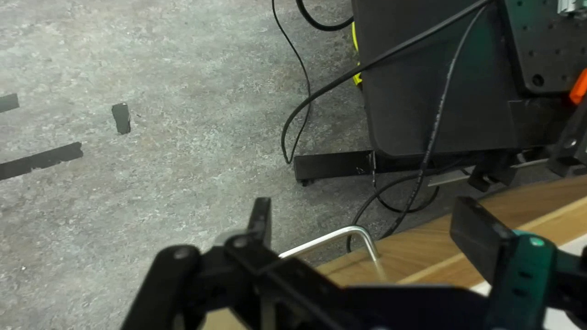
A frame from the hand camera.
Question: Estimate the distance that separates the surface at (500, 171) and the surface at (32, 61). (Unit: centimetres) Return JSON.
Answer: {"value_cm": 123.4}

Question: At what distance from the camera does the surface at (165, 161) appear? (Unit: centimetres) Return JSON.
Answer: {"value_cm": 98.0}

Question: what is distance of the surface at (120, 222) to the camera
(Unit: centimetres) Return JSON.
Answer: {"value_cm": 94.2}

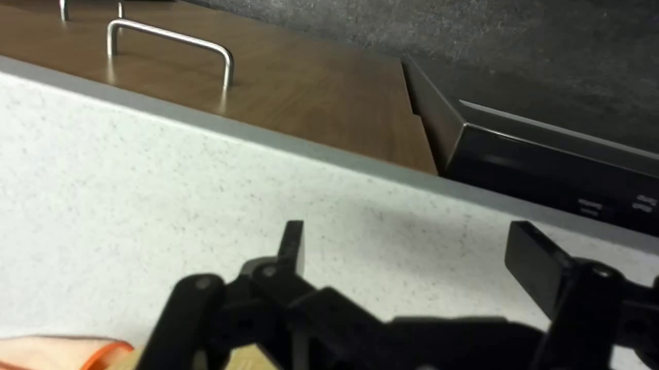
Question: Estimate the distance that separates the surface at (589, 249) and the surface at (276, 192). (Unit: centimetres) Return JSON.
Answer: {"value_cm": 17.3}

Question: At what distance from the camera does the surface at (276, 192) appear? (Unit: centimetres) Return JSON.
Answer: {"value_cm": 22.3}

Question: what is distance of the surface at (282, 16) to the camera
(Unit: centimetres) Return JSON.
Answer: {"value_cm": 97.4}

